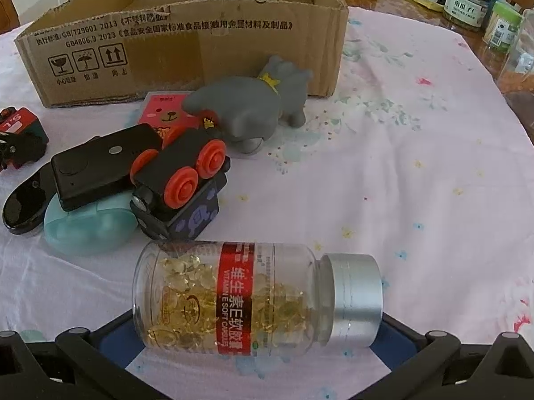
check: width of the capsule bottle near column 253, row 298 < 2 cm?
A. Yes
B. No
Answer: B
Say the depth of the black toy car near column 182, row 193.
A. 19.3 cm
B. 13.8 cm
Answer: B
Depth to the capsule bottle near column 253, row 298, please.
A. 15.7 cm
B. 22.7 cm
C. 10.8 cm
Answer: C
